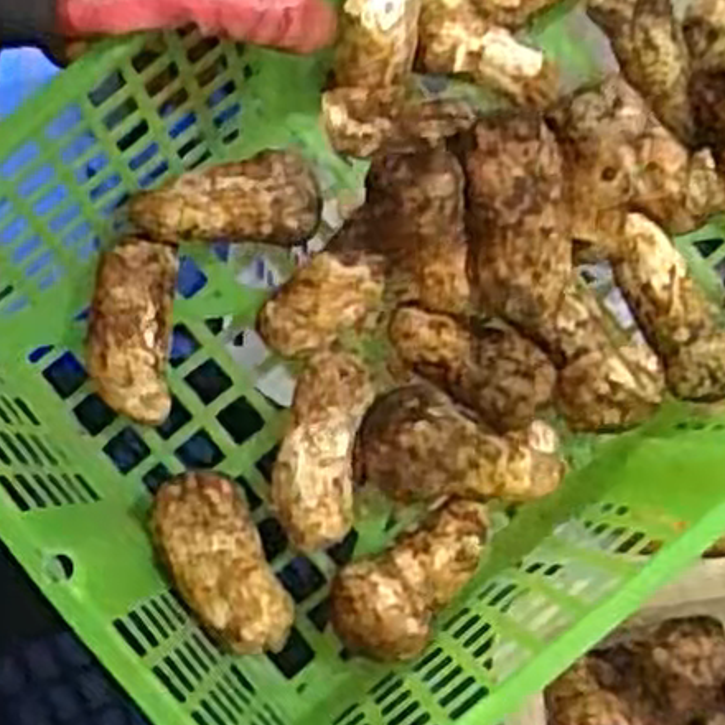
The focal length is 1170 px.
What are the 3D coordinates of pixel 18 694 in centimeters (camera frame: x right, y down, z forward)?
(-12.1, 11.7, 41.1)

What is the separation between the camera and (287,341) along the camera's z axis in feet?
1.340

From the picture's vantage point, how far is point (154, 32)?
34.5cm

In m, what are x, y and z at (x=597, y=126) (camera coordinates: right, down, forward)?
(0.078, -0.078, 0.390)

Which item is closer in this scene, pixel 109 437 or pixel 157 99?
pixel 157 99

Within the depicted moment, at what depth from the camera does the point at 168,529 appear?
39.0 cm

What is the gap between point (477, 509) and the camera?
0.412 m

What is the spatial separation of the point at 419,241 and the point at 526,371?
5.9 cm

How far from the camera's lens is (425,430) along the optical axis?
385 mm

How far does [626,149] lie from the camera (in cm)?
39.4

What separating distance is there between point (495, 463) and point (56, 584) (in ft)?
0.510

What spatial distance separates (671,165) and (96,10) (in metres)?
0.209

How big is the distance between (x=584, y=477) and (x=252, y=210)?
0.153 m

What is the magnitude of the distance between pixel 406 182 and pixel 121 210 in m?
0.105

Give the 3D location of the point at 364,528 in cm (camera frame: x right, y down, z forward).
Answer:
(0.1, 6.0, 42.1)

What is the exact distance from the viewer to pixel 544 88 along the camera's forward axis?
1.385 ft

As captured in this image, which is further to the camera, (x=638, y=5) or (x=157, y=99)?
(x=638, y=5)

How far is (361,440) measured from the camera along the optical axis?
40.7cm

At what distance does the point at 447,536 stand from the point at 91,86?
0.615 feet

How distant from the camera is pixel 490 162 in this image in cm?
38.0
